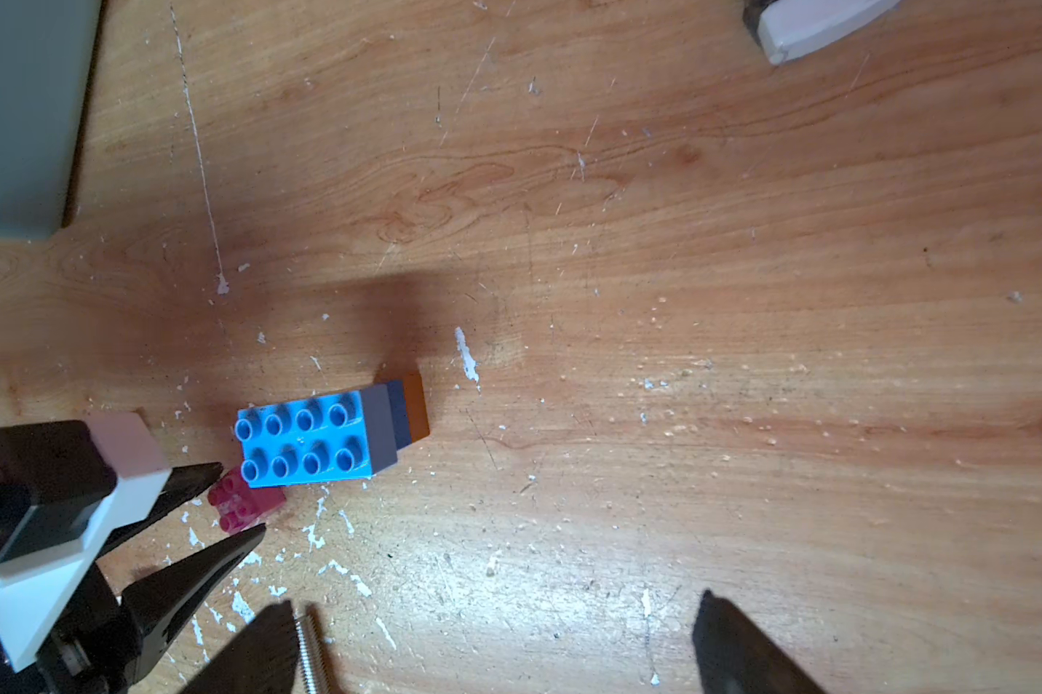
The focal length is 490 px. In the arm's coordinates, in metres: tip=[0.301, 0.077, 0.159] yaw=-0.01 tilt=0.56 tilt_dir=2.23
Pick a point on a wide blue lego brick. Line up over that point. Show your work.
Wide blue lego brick: pixel (319, 440)
Going straight down, the gripper lands at: (611, 455)
Gap right in the image ~ -0.103 m
Gap up in the image ~ 0.013 m
Image right, in the arm's axes = (cos(yaw), sin(yaw)) = (cos(-0.01), sin(-0.01)) = (1.000, -0.010)
Image up, in the arm's axes = (-sin(yaw), cos(yaw)) = (0.010, 1.000)
Move = gap right * image right + gap up * image up = -0.103 * (1.000, -0.010) + 0.013 * (0.010, 1.000) = (-0.103, 0.014) m
Goal = tip + move = (0.301, 0.077) + (-0.103, 0.014) = (0.198, 0.091) m
Length of the move = sqrt((-0.103)**2 + 0.014**2) = 0.104 m
Already lined up (within 0.02 m)? 0.104 >= 0.02, so no
